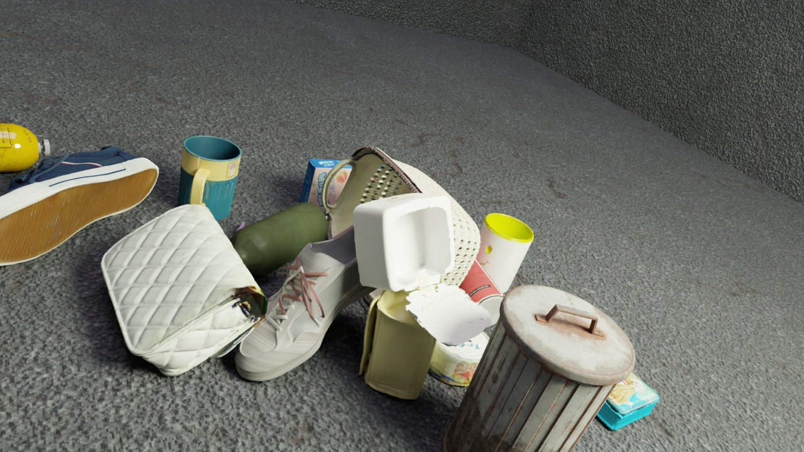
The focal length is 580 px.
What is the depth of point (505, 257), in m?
0.895
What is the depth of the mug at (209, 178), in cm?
85.7
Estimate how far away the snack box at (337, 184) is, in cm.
100.9
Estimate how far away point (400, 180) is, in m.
0.767
